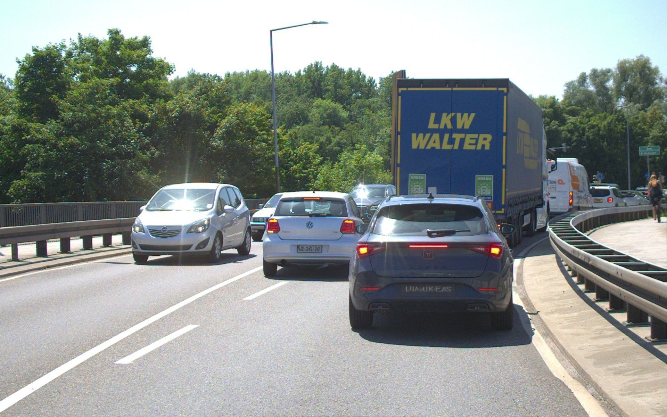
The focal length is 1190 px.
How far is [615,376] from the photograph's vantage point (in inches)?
370

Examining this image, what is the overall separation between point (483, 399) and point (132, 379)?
2.91 metres

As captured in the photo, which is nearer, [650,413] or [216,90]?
[650,413]

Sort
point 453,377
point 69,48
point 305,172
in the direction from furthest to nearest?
point 305,172 → point 69,48 → point 453,377

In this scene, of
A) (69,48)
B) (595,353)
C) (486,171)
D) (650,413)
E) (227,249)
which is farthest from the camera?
(69,48)

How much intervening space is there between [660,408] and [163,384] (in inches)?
148

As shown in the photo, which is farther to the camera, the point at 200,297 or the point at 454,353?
the point at 200,297

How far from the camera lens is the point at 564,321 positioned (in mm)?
13215

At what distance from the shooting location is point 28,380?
9530mm

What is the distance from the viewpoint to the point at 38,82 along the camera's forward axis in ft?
172

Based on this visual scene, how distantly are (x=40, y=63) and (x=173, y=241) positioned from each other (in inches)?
1262

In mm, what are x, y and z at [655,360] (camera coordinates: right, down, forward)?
(2682, 1286, 9852)

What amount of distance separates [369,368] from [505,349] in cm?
182

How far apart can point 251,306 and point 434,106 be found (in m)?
12.9

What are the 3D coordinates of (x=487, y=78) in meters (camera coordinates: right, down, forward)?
(3.56, -2.84, 27.11)

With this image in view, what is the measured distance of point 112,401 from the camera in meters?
8.55

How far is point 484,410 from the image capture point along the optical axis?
839cm

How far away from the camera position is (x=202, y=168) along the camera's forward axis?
52021 millimetres

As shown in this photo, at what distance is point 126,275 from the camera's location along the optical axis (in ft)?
66.4

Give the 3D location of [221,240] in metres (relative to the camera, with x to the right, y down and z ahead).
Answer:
(-2.19, 0.72, 23.63)

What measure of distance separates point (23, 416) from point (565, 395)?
3.88 meters

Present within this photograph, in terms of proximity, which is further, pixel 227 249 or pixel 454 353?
pixel 227 249

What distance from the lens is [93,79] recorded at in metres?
53.7
